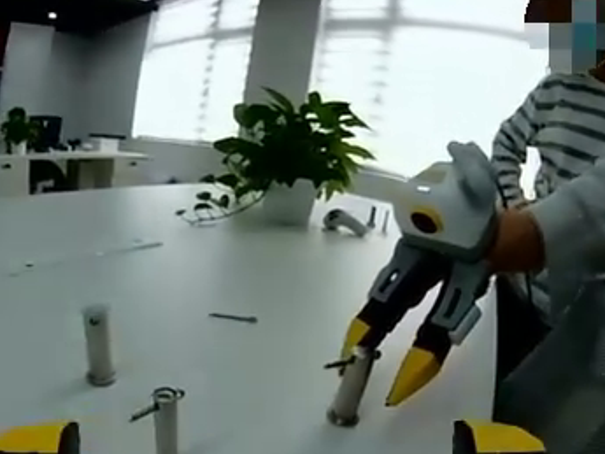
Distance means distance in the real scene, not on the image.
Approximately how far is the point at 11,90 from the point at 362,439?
222.63 inches

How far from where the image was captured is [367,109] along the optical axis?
263.2 centimetres

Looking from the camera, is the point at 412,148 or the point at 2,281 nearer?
the point at 2,281

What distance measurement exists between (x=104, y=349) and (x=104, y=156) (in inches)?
131.85

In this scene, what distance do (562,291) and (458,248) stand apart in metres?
0.135

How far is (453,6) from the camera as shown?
2.207 meters

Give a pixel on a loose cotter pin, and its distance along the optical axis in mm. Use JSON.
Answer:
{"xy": [232, 316], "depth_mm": 414}

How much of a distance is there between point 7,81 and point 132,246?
517.7cm

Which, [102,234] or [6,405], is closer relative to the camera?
[6,405]

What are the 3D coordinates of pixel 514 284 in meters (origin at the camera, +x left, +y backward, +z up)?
(-0.455, -0.690, -0.110)

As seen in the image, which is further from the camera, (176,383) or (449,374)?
(449,374)

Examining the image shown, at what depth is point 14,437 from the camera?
0.060 meters

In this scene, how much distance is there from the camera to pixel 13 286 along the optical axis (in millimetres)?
356

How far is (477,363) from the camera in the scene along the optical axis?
39.2 cm

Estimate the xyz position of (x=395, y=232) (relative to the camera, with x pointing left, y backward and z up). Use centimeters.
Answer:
(-30.2, -117.8, -1.3)

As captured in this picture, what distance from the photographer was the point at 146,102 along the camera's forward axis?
12.997ft

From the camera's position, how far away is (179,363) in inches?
11.82

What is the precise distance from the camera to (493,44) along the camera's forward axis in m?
2.102
